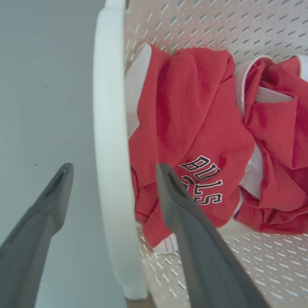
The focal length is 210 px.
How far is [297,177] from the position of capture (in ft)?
0.682

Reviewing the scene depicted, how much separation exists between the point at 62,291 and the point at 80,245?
5.4 cm

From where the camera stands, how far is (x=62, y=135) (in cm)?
22.1

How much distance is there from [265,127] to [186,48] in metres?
0.092

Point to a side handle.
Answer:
(108, 129)

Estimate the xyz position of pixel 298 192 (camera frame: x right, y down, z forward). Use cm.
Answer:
(12.5, 3.4, 20.3)

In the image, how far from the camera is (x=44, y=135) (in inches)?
8.47

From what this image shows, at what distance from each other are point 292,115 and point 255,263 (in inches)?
4.81

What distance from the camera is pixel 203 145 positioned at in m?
0.172

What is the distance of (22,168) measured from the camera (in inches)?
8.01

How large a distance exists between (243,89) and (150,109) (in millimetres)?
90

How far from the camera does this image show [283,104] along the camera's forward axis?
0.179 meters

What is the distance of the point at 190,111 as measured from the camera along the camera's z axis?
16.4 cm

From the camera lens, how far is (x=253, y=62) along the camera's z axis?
0.198 metres

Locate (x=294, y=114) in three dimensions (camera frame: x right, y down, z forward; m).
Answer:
(0.105, -0.029, 0.177)
